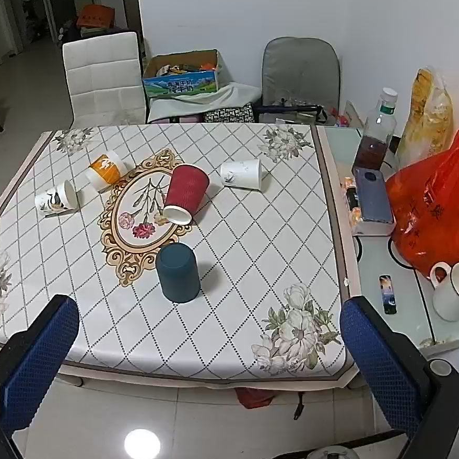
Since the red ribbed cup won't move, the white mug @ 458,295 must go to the left in the image to meet it.
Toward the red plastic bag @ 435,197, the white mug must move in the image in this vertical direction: up.
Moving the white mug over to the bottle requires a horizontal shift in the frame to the left.
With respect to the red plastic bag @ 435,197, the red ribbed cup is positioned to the left in the frame.
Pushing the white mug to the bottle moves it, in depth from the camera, farther
